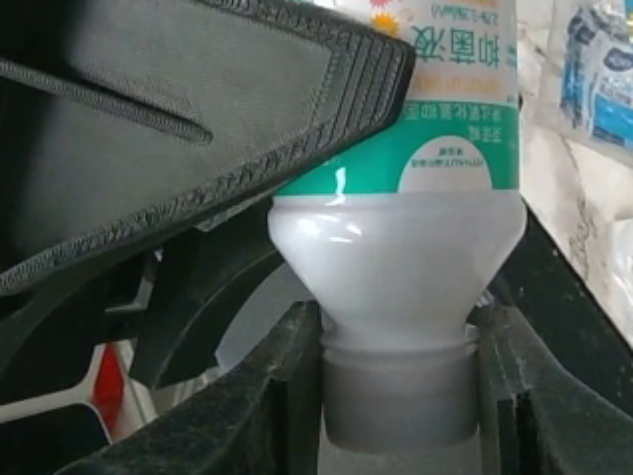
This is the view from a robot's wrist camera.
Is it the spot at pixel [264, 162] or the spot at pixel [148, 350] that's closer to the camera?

spot at pixel [264, 162]

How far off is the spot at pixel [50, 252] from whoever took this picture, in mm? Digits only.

137

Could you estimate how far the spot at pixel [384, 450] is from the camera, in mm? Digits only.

131

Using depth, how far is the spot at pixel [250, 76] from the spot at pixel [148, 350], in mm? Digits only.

108

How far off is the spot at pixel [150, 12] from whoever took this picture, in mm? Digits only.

130

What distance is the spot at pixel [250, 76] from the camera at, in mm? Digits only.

122

